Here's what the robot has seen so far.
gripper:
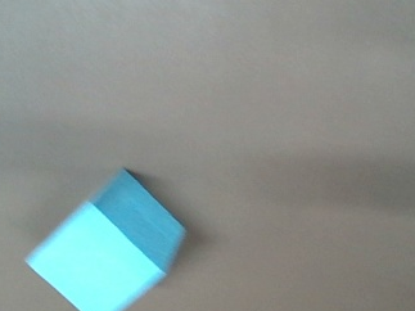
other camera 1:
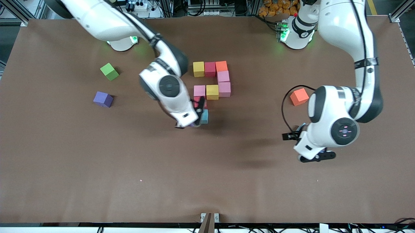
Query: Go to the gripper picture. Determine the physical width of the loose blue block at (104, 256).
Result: 8.3 cm
